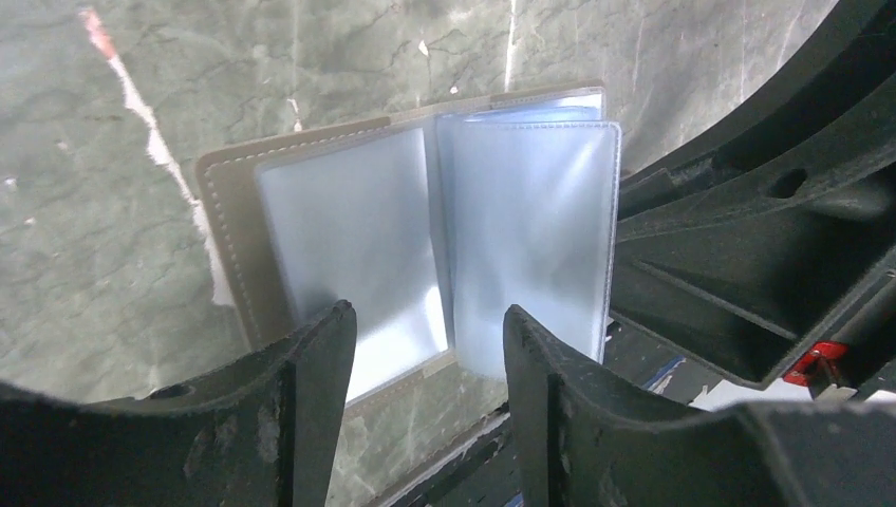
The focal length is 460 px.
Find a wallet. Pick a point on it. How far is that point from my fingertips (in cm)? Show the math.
Where the fingertips would meet: pixel (427, 310), depth ≈ 14.9 cm
Wallet: pixel (427, 213), depth ≈ 16.9 cm
Forward = object depth − fingertip depth = 16.9 − 14.9 = 2.0 cm
Right of the fingertips ≈ -0.1 cm
Down from the fingertips ≈ -3.3 cm
Total distance = √(forward² + right² + down²) = √(2.0² + (-0.1)² + (-3.3)²) = 3.9 cm
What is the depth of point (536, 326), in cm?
11.7
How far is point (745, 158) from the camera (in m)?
0.133
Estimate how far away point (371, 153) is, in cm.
15.0
